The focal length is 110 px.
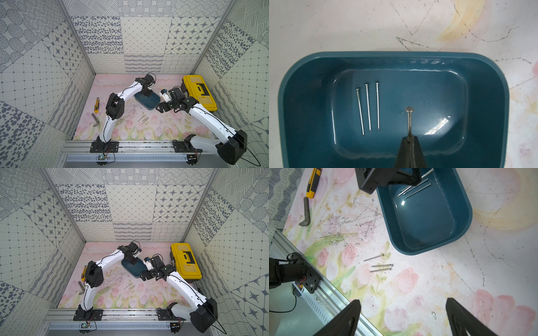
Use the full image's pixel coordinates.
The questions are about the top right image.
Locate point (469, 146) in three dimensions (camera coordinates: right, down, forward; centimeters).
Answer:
(10.5, 9.3, 17.8)

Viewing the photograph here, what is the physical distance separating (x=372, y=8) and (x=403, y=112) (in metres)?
0.158

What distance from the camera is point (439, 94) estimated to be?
18.5 centimetres

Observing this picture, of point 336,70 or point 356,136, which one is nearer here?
point 336,70

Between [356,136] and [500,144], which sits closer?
[500,144]

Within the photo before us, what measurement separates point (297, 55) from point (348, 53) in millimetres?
125

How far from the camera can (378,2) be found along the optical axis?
0.562 feet

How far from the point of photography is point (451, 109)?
18.8 centimetres

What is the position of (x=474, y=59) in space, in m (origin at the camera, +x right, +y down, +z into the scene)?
(0.077, -0.025, 0.118)

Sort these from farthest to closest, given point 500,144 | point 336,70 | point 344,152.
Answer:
1. point 344,152
2. point 336,70
3. point 500,144

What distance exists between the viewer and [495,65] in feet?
0.387

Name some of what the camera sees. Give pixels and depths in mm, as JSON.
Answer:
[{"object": "nails", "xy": [368, 106], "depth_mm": 185}, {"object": "storage box", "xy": [306, 113], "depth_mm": 146}]

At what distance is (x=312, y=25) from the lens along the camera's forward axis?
0.573 feet

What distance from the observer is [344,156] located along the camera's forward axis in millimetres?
186

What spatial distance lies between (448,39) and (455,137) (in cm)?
15.4

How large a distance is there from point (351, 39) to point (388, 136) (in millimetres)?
155

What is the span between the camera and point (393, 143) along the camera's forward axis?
0.633ft

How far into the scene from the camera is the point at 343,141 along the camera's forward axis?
188mm
